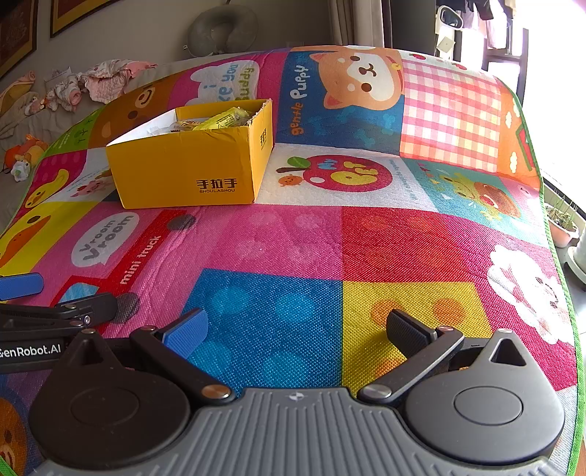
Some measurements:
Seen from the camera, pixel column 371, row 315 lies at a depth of 15.8 centimetres.
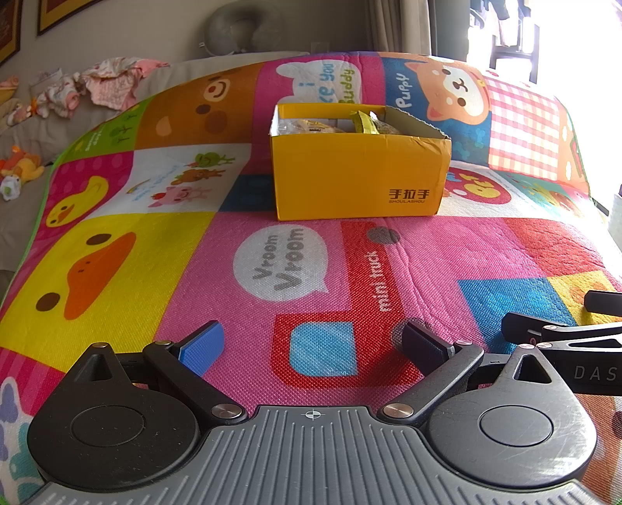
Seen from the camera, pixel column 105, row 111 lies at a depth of 84.9 centimetres.
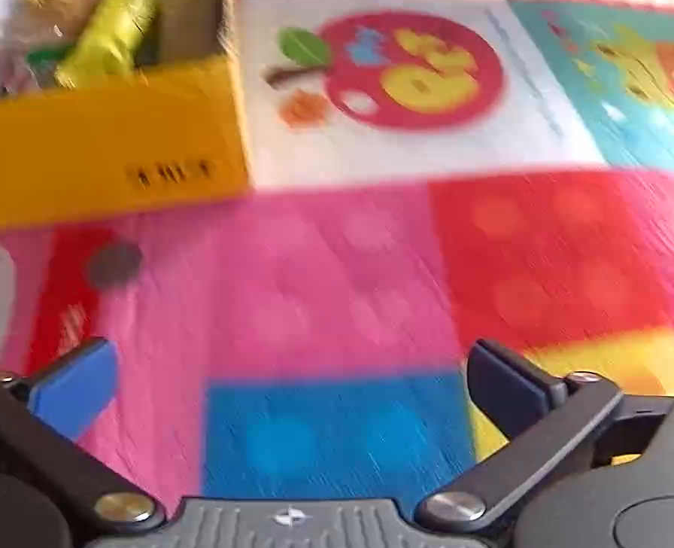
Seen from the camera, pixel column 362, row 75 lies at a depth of 31.3 centimetres.
